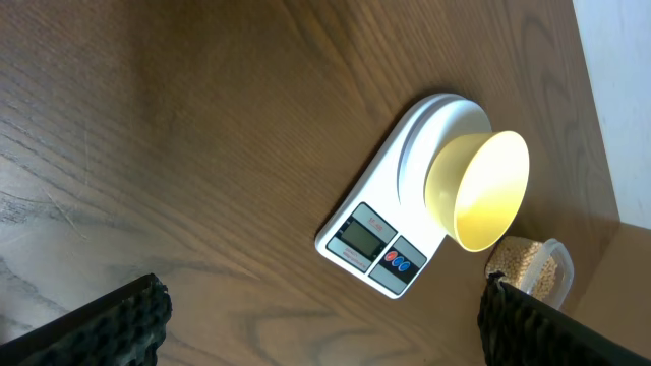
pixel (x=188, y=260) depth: 9.9 inches
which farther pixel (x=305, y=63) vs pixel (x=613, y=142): Pixel (x=613, y=142)
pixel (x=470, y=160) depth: 11.0 inches
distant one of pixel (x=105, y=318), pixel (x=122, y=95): Pixel (x=122, y=95)
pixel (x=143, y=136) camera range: 8.4 inches
